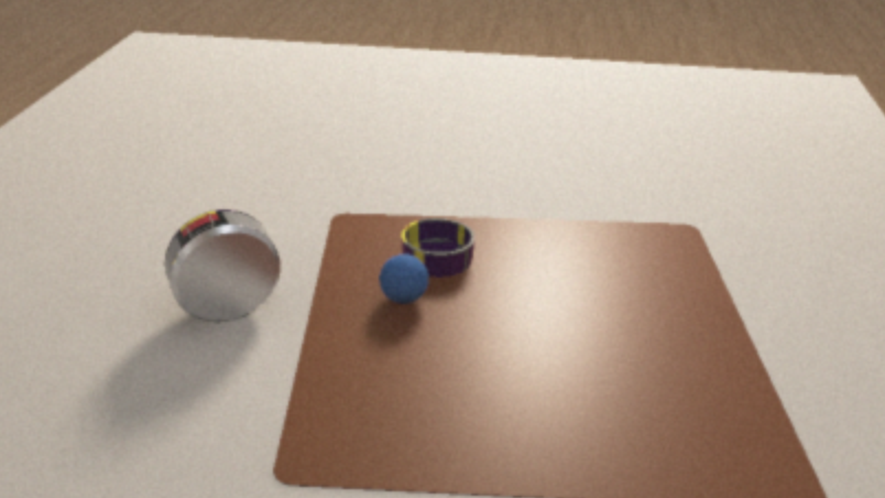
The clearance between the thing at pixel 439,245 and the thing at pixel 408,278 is 2.0 centimeters.
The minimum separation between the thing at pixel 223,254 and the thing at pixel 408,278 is 7.9 centimeters.
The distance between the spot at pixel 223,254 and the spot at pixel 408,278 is 14.3 centimeters.
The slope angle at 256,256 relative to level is 90 deg.
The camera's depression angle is 31 deg.
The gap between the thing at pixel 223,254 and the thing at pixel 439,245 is 11.6 centimeters.
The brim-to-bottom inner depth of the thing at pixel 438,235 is 1.9 centimeters.
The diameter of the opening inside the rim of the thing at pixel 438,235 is 5.7 centimeters.
